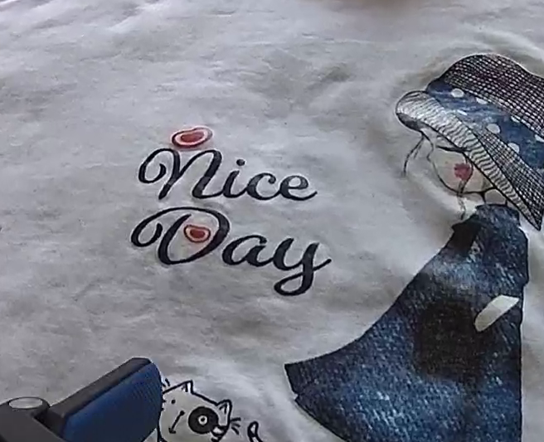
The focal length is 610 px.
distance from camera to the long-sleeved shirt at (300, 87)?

Approximately 9.4 inches

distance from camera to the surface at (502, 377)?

Approximately 6.7 inches

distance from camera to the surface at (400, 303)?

Approximately 7.4 inches

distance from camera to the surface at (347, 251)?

Approximately 7.9 inches

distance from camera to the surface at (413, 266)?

Approximately 7.6 inches

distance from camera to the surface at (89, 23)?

Approximately 11.3 inches

